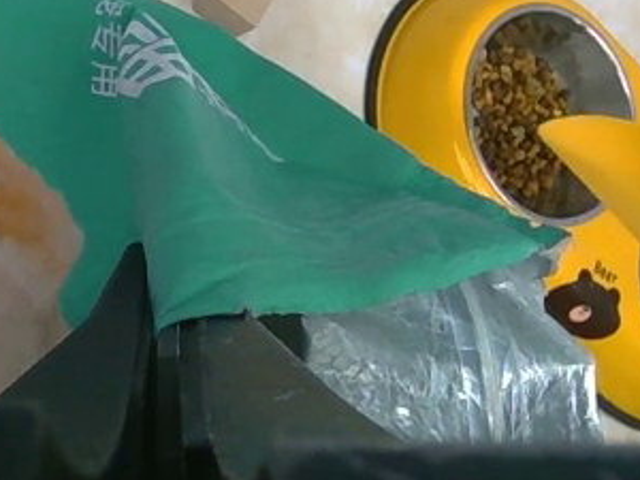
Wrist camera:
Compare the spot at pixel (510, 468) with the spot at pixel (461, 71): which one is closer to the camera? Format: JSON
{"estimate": "spot at pixel (510, 468)"}

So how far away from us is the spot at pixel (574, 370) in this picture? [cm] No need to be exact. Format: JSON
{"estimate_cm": 18}

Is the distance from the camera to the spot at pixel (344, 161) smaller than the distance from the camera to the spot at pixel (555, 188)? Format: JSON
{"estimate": true}

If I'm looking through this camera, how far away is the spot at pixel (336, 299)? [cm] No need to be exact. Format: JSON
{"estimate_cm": 13}

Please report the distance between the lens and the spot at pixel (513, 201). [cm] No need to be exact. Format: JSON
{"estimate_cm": 58}

